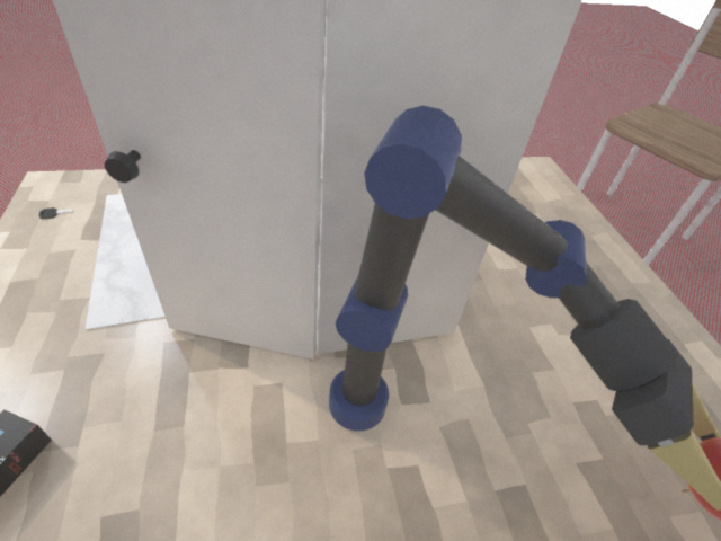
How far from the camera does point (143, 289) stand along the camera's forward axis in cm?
63.9

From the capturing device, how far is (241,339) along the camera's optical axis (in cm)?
57.8

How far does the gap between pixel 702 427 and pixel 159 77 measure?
1.937 ft

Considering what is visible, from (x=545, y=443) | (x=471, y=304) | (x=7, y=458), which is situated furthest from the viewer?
(x=471, y=304)

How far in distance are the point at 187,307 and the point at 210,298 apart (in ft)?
0.141

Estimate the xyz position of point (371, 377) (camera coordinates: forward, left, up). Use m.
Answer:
(0.462, -0.011, -0.111)

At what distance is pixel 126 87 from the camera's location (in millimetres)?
357

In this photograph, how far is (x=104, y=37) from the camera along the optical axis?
33.3 centimetres

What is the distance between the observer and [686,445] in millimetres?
364

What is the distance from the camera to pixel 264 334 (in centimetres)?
55.9

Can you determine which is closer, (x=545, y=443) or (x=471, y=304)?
(x=545, y=443)

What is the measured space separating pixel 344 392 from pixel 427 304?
15.4 cm

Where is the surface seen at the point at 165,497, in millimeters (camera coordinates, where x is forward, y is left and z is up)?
(453, 199, -231)

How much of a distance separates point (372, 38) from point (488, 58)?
9.8 cm

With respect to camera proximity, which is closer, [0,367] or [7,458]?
[7,458]

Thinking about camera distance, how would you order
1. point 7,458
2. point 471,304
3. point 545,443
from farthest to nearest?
point 471,304
point 545,443
point 7,458

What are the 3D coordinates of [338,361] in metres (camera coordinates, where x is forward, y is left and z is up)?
(0.585, 0.029, -0.119)

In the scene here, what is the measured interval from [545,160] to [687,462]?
2.527 feet

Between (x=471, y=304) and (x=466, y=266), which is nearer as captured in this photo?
(x=466, y=266)

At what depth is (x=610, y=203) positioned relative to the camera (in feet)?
7.029

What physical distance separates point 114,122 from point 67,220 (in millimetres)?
445

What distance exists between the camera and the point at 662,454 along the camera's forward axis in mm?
377

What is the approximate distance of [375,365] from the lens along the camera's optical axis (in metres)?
0.450
